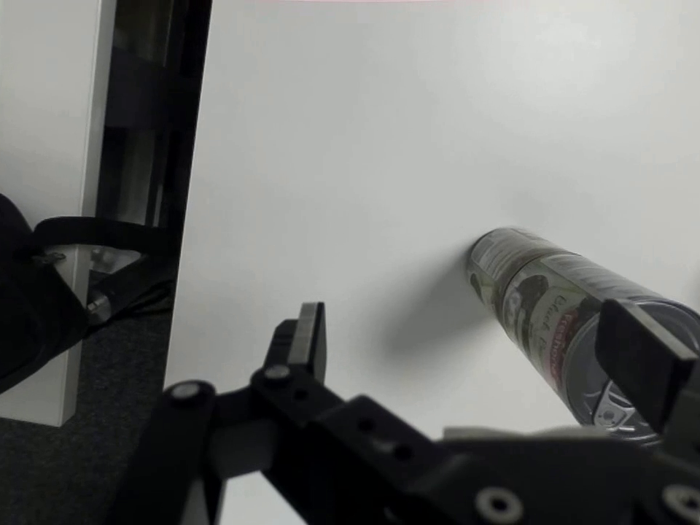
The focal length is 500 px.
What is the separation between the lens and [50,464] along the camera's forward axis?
1.324 meters

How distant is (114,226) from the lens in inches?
16.23

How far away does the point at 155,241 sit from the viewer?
44.8 cm

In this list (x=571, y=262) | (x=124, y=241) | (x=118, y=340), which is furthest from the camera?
(x=118, y=340)

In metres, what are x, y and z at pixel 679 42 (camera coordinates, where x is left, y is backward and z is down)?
(-0.263, -0.390, -0.175)

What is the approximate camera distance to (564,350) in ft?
0.789

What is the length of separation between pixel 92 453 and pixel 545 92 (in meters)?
1.414

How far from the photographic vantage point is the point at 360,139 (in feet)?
1.342

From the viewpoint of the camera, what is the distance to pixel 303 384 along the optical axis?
0.112 m

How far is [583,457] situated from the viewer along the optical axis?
85 mm

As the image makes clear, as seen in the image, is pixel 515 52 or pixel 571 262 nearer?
pixel 571 262

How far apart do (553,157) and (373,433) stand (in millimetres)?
382

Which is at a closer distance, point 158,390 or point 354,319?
point 354,319

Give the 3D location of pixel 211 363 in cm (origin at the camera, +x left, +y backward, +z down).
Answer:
(12.5, -45.4, 9.1)

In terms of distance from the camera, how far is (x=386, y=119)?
15.95 inches

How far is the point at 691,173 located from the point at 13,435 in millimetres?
1539

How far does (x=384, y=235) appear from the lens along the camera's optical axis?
427 mm

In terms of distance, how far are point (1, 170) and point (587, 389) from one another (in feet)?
1.433

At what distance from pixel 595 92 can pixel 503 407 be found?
287 mm

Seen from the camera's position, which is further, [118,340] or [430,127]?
[118,340]

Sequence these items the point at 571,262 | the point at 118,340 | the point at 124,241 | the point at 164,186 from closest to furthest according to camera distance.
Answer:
the point at 571,262, the point at 124,241, the point at 164,186, the point at 118,340

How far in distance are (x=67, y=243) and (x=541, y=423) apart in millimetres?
435

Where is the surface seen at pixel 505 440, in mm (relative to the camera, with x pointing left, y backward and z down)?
(-29, -92, 33)
